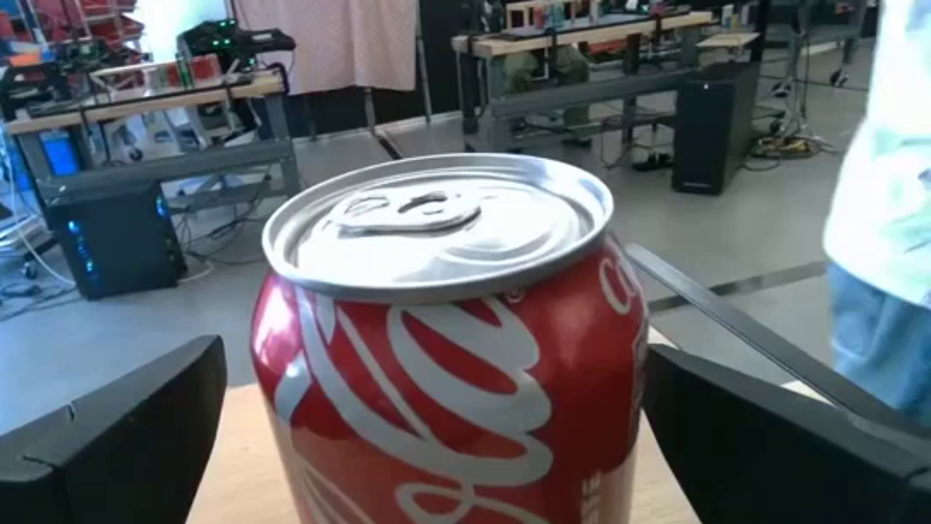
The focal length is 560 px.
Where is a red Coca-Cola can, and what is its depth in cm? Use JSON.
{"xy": [450, 389], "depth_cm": 6.7}
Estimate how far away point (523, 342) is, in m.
0.07
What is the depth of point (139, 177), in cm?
260.1
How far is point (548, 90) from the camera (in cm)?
301.4
